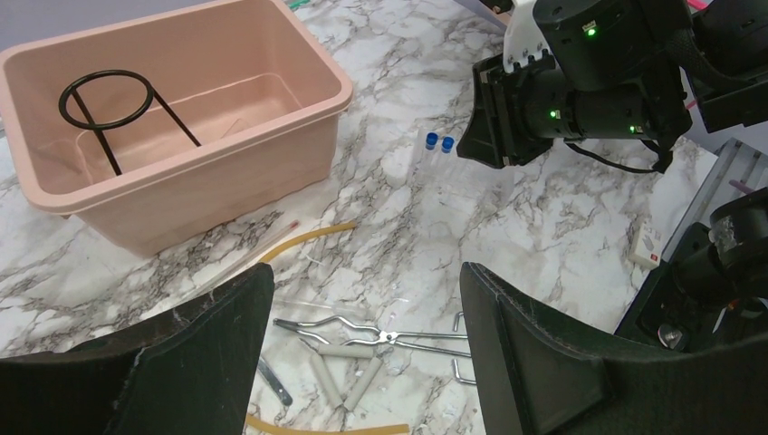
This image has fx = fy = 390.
Q: Align with the curved tan rubber tube at (x=308, y=237): left or right?
A: left
Q: How far ahead of your fingertips is the curved tan rubber tube at (x=308, y=237), counting only the way the gripper faces, in centimetres? Digits only.
A: 20.2
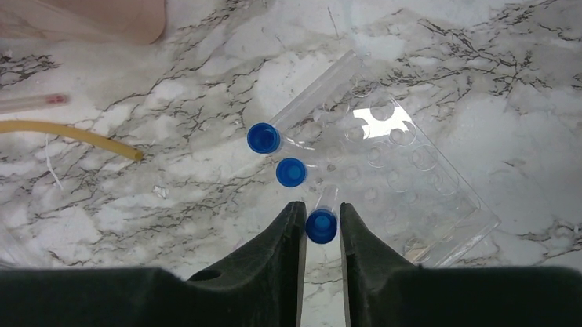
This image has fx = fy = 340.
Q: Align with the thin red-tipped rod: left or right?
A: left
Q: How far ahead of your fingertips is the thin red-tipped rod, counting only the way the gripper faces, in centimetres? Digits only.
A: 10.9
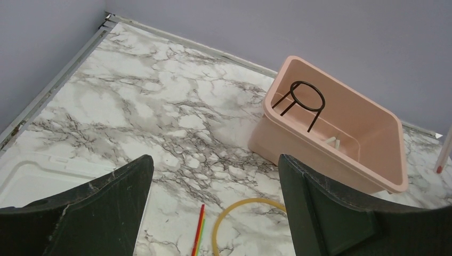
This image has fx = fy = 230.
Q: Align with the flat white lid at (x=32, y=170): left or right?
A: left
Q: How far ahead of your fingertips is the flat white lid at (x=32, y=170), counting only the way the gripper faces, in centimetres? Digits only.
A: 9.7
